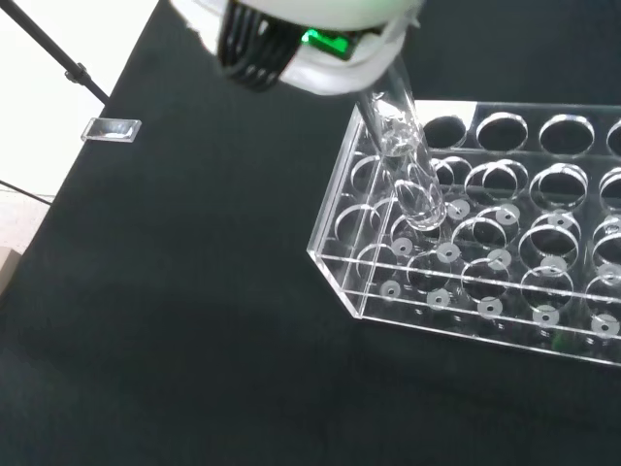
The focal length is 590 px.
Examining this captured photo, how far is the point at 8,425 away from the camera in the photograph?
0.332 metres

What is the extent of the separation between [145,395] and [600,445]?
0.710 ft

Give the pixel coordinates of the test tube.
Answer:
[405,165]

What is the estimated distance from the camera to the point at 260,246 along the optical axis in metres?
0.336

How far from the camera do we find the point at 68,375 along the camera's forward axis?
33.6 centimetres

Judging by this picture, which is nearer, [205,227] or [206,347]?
[206,347]

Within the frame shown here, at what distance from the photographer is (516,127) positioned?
0.319m

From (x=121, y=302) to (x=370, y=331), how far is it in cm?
15.2

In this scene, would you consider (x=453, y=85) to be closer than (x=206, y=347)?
No

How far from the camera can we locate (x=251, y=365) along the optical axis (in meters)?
0.302

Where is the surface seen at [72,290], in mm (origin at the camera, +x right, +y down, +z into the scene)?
(-147, 35, 365)

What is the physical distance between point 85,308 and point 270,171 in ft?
0.449

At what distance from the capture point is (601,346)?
0.832 feet

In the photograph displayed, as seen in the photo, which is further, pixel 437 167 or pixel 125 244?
pixel 125 244

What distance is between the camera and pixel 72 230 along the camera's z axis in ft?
1.279

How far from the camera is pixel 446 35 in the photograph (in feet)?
1.205

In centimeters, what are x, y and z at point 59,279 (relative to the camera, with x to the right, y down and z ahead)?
(-15.8, 2.8, 37.3)

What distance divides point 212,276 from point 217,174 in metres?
0.072
